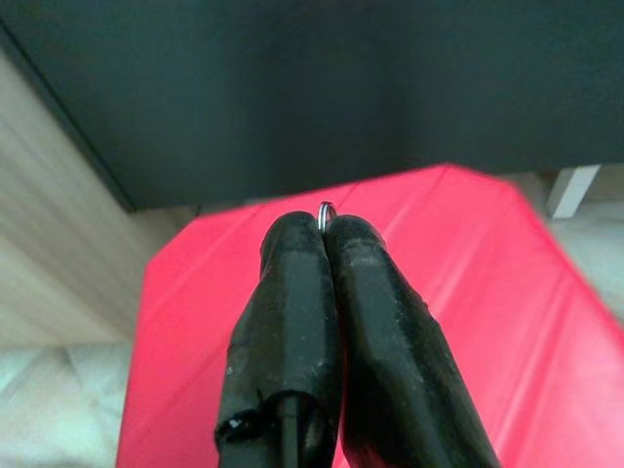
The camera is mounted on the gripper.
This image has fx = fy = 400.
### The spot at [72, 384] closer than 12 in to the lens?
No.

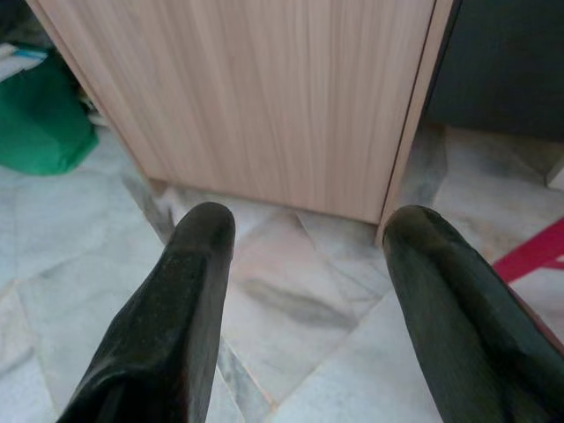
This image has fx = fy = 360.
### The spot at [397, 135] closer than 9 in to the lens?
No.

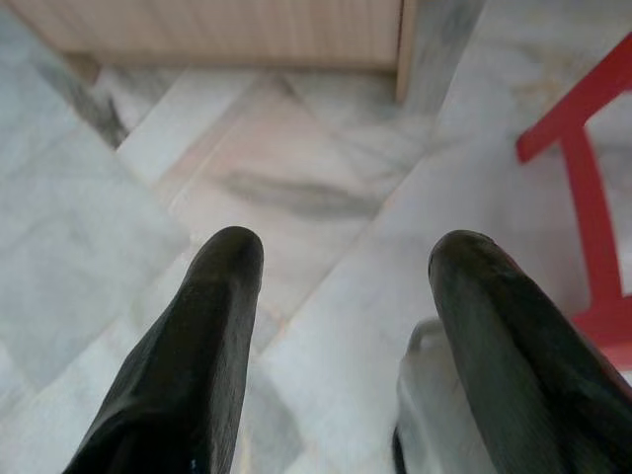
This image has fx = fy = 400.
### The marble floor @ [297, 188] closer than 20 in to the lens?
No.

